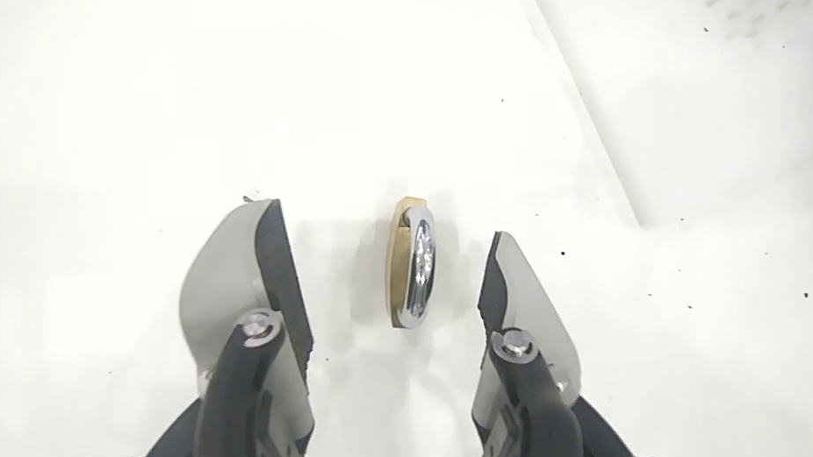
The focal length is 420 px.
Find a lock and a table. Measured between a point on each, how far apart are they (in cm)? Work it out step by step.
Lock: at (411, 274), depth ≈ 14.1 cm
Table: at (118, 45), depth ≈ 16.6 cm
Offset across the image ≈ 15.0 cm
Depth offset = 16.6 - 14.1 = 2.5 cm
Distance = sqrt(offset across the image^2 + depth offset^2) = sqrt(15.0^2 + 2.5^2) = 15.2 cm
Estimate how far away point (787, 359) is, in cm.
19.3
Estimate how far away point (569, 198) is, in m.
0.18
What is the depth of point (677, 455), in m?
0.19
